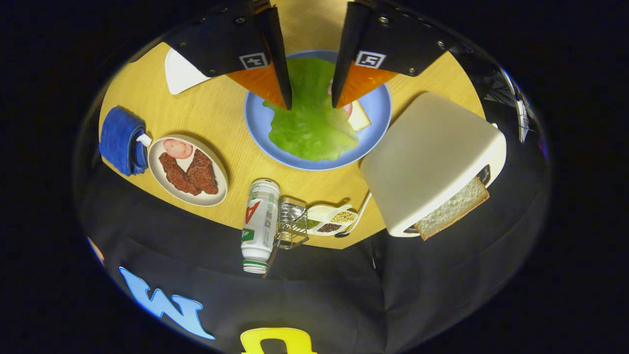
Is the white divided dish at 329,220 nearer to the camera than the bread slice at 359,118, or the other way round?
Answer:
The bread slice
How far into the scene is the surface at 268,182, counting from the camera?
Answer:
308 millimetres
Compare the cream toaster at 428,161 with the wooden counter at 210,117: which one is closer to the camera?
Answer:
The cream toaster
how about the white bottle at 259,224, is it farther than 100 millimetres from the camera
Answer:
Yes
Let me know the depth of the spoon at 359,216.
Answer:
444 millimetres
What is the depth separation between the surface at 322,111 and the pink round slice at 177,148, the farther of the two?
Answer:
54 millimetres
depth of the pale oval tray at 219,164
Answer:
241 millimetres
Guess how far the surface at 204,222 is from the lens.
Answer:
473 millimetres
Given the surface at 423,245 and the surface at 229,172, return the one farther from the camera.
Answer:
The surface at 423,245
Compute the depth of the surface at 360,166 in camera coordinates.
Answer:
311 millimetres
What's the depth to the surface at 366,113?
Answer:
217 millimetres
